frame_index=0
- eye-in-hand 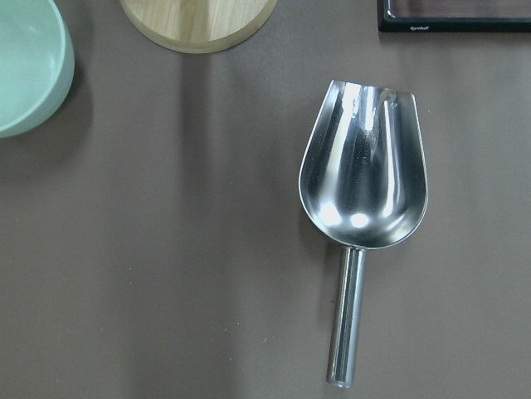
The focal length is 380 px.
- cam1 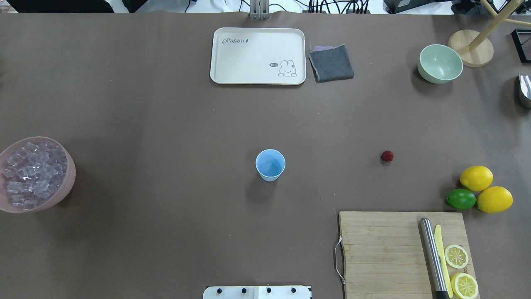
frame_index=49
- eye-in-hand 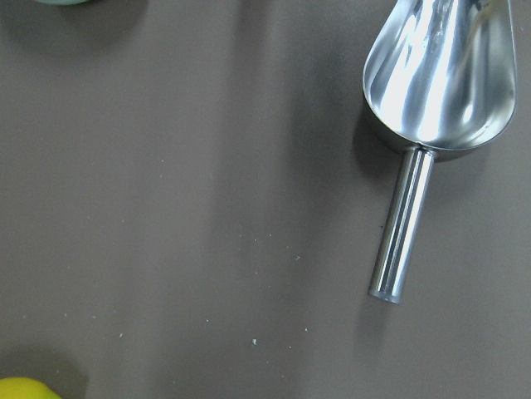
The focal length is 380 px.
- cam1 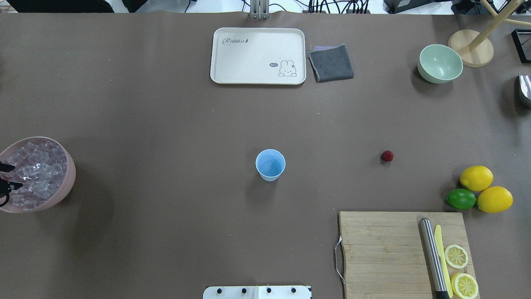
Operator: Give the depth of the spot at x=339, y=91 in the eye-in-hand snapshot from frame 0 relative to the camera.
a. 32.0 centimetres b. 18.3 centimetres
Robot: a
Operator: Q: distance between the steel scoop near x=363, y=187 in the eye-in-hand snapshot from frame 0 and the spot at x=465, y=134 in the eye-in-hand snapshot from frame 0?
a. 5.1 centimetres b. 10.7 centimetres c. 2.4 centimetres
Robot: b
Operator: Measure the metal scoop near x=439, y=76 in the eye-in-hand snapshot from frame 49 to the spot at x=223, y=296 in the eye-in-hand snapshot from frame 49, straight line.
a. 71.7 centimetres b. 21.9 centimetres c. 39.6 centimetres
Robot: b
